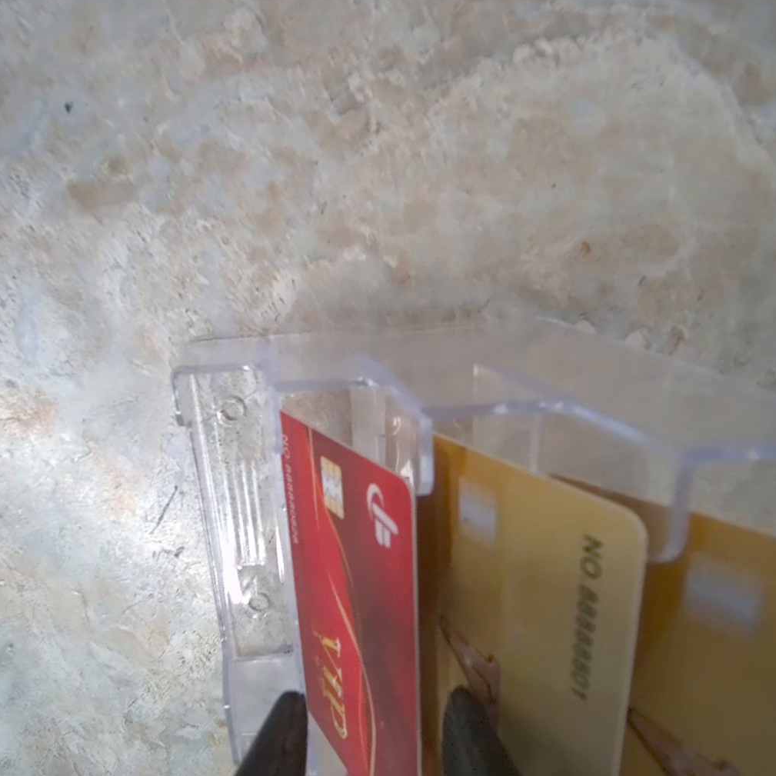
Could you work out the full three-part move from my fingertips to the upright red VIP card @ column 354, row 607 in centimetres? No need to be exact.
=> Left 0 centimetres, up 1 centimetre, forward 2 centimetres
